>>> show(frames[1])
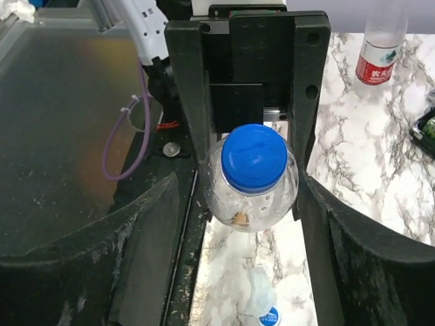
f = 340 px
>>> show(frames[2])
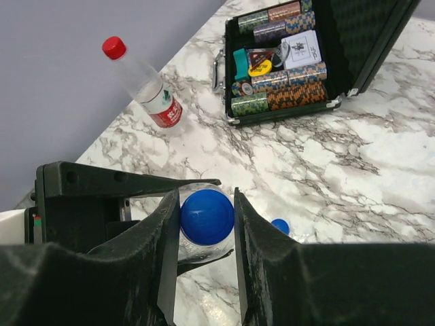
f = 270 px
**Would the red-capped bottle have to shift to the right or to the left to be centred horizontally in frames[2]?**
Right.

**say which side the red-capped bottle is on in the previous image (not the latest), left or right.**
Right.

